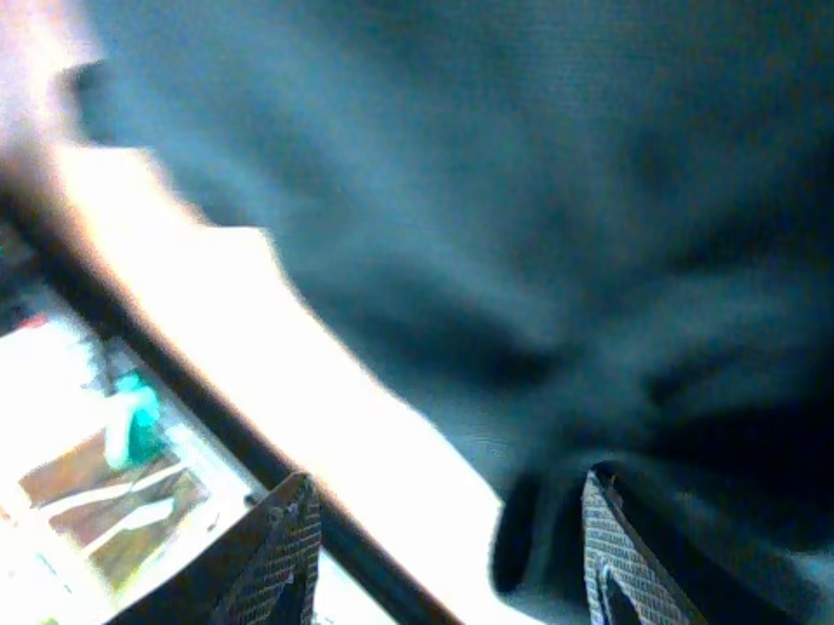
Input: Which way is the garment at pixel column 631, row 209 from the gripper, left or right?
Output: Right.
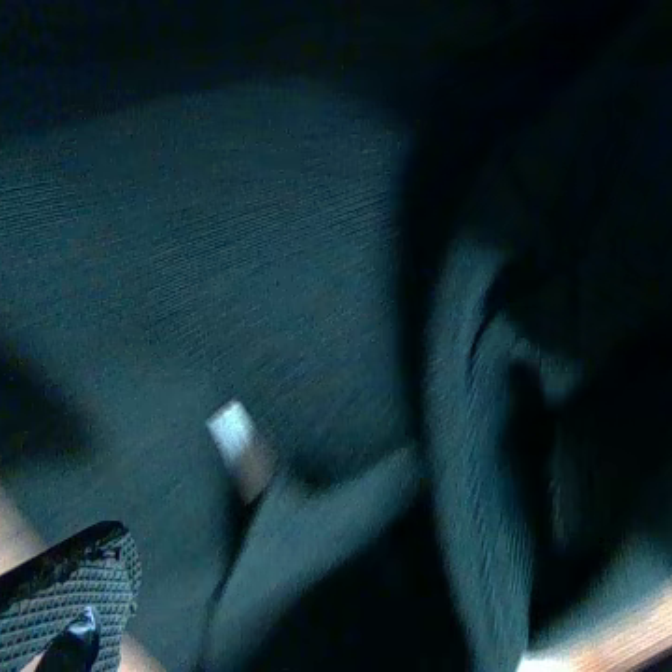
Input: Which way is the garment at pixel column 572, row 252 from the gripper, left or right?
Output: Right.
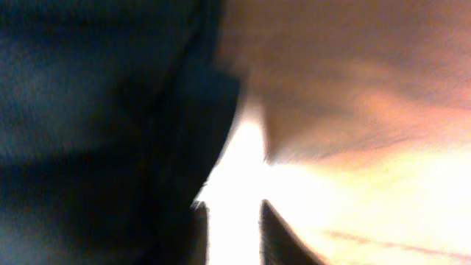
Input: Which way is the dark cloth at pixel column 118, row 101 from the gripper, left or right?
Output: Left.
